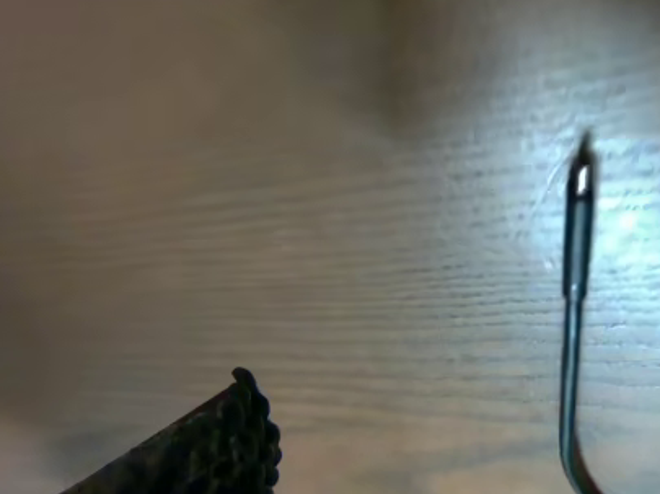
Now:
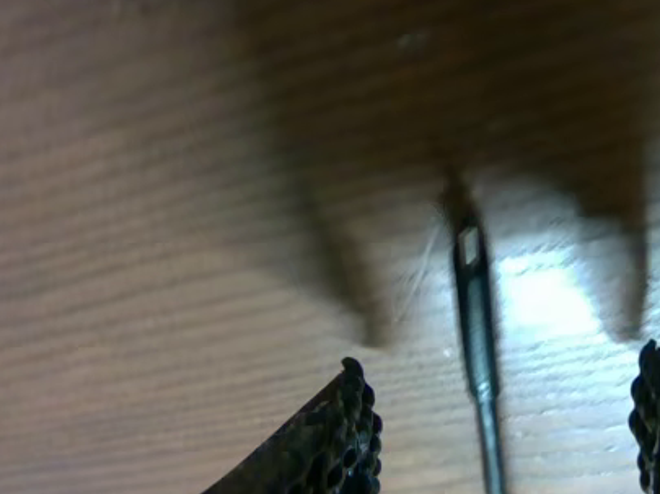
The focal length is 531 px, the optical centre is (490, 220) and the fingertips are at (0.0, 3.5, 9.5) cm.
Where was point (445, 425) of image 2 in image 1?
[536, 325]
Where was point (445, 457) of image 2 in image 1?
[532, 353]
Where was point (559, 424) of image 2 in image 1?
[624, 338]
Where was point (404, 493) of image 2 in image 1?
[496, 378]
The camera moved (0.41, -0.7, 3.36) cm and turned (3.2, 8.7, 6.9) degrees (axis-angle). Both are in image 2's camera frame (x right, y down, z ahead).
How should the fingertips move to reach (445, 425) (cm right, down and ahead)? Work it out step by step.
Same point in image 1: (536, 325)
Lens distortion: small
Corrected for the turn = (536, 325) rotated by (-3.2, -8.7, -6.9) degrees = (470, 354)
Parallax in y = 354 - 425 = -71 px
Pixels from centre = 354 - 220 = 134 px
Depth = (focal length * move down - pixels from centre * move ahead) / parallax = (531 * (-0.7) - 134 * 3.36) / (-71) = (-371.7 - 450.24) / (-71) = -821.94 / (-71) = 11.6 cm
Right of the camera = (x - centre x) * depth / focal length = (445 - 490) * 11.6 / 531 = -1.0 cm
Down from the camera = (y - centre y) * depth / focal length = (425 - 220) * 11.6 / 531 = 4.5 cm
From the fingertips = (right, down, depth) - fingertips = (-1.0, 4.5, 11.6) - (0.0, 3.5, 9.5) = (-1.0, 1.0, 2.1) cm
Between the fingers? no
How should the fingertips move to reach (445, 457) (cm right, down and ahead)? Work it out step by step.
Same point in image 1: (532, 353)
Lens distortion: small
Corrected for the turn = (532, 353) rotated by (-3.2, -8.7, -6.9) degrees = (469, 383)
Parallax in y = 383 - 457 = -74 px
Pixels from centre = 383 - 220 = 163 px
Depth = (focal length * move down - pixels from centre * move ahead) / parallax = (531 * (-0.7) - 163 * 3.36) / (-74) = (-371.7 - 547.68) / (-74) = -919.38 / (-74) = 12.4 cm
Right of the camera = (x - centre x) * depth / focal length = (445 - 490) * 12.4 / 531 = -1.1 cm
Down from the camera = (y - centre y) * depth / focal length = (457 - 220) * 12.4 / 531 = 5.5 cm
From the fingertips = (right, down, depth) - fingertips = (-1.1, 5.5, 12.4) - (0.0, 3.5, 9.5) = (-1.1, 2.0, 2.9) cm
Between the fingers? no
